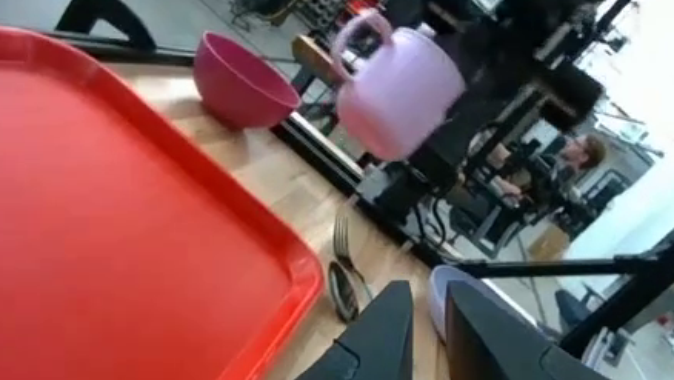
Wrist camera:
[request] depth check: point 525,270 vs point 391,122, which is farther
[reply] point 525,270
[request] Depth of point 270,173 from the viewer? Use cm. Number only.
[reply] 65.4
[request] Judge whether point 496,268 lies more than 40 cm away from the camera. (yes/no)
[reply] yes
[request] Point 133,346 vs point 200,208, which is nearer the lens?
[reply] point 133,346
[request] Find the distance between point 194,40 and the camera. Use cm. Number only.
[reply] 363.7
